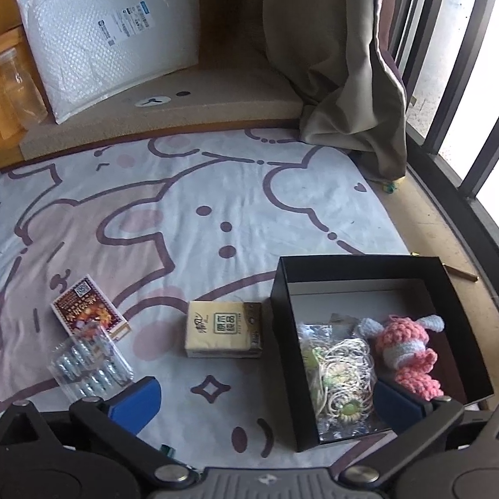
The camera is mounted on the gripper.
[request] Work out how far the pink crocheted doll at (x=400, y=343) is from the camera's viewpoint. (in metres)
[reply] 0.298 m
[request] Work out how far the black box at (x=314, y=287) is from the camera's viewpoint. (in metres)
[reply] 0.351 m
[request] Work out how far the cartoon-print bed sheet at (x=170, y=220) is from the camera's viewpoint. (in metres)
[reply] 0.402 m
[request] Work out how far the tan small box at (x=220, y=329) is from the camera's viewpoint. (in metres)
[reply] 0.307 m
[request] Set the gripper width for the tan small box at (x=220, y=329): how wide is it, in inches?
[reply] 2.8 in
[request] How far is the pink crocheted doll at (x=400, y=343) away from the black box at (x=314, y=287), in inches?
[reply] 4.4 in
